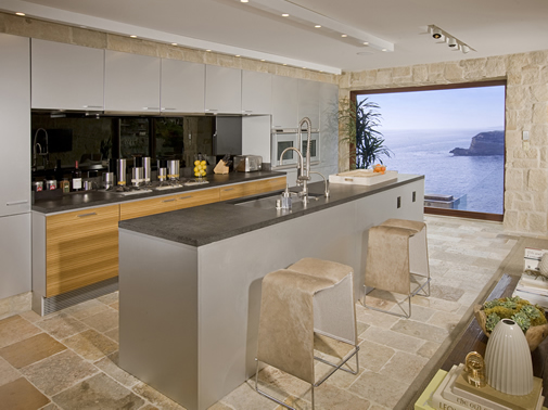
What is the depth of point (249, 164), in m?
6.273
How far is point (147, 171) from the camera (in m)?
4.859
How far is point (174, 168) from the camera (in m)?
5.207
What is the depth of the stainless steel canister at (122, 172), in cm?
463.7
